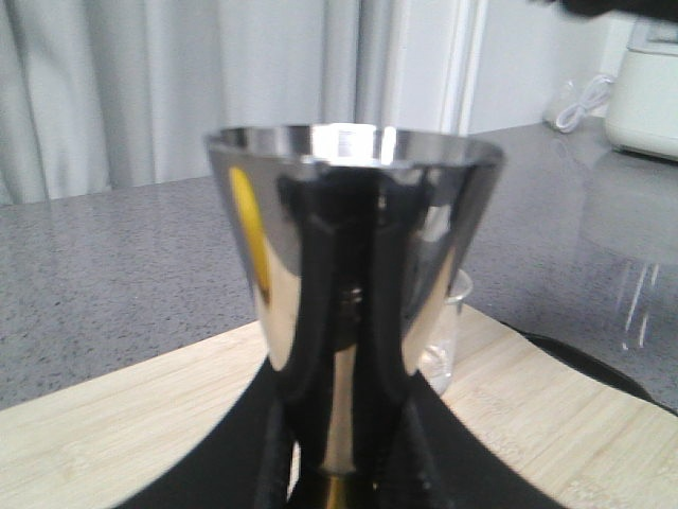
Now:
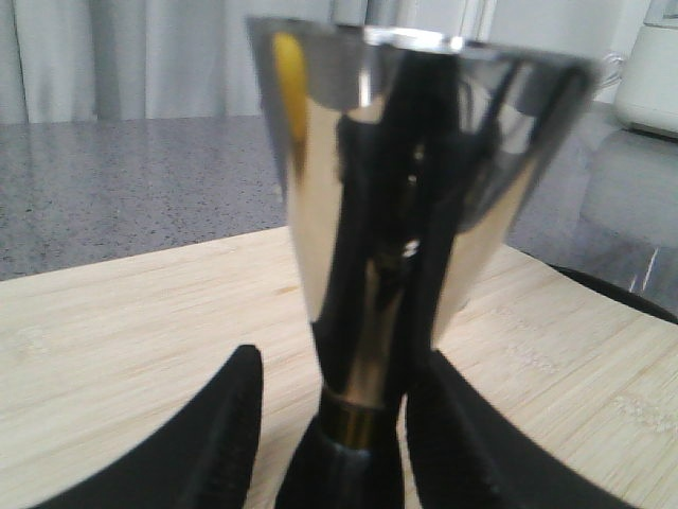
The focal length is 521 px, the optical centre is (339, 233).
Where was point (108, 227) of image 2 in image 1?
[129, 317]
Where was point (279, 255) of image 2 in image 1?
hidden
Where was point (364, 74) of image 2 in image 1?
moved
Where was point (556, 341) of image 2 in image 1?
[524, 424]
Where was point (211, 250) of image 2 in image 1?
[220, 345]
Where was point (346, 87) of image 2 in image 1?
moved
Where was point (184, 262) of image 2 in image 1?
[198, 361]
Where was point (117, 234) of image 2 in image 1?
[136, 324]
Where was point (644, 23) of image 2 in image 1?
[628, 48]
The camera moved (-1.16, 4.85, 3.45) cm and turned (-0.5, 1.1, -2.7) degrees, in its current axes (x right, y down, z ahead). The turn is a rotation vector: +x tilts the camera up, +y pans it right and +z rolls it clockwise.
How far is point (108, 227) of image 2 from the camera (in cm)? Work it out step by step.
Match in image 1: (129, 317)
Lens distortion: small
With the camera's turn undone = (129, 317) rotated by (0.5, -1.1, 2.7) degrees = (114, 303)
Shift in y = 303 - 227 = 76 px
Pixels from centre = 303 - 233 = 70 px
Depth = (focal length × move down - pixels from centre × move ahead) / shift = (521 × 4.85 - 70 × 3.45) / 76 = (2526.85 - 241.5) / 76 = 2285.35 / 76 = 30.1 cm
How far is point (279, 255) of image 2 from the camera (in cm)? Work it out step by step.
Match in image 1: hidden, so can't triangulate
Depth by eye ≈ 26.4 cm
